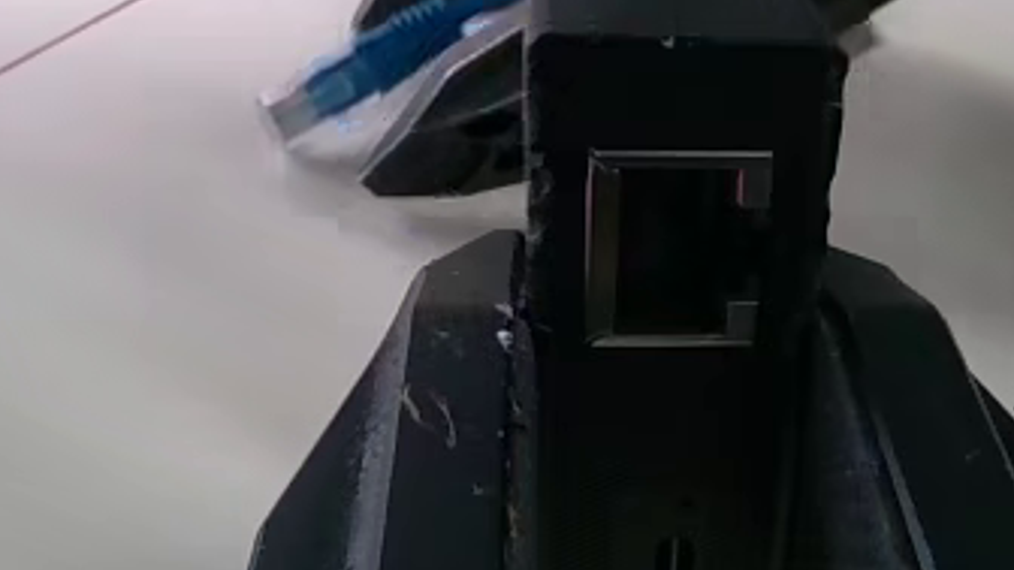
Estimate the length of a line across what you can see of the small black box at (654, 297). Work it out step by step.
True size ≈ 1.9 cm
Edge pixels: (526, 297), (813, 297)
Size in pixels = 813 - 526 = 287 px
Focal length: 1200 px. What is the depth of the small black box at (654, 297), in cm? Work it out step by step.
Depth = focal length * true size / size in pixels = 1200 * 1.9 / 287 = 7.9 cm
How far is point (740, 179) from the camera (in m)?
0.08
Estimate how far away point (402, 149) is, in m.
0.18
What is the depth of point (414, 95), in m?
0.19
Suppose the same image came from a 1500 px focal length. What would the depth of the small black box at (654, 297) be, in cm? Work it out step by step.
Depth = focal length * true size / size in pixels = 1500 * 1.9 / 287 = 9.9 cm
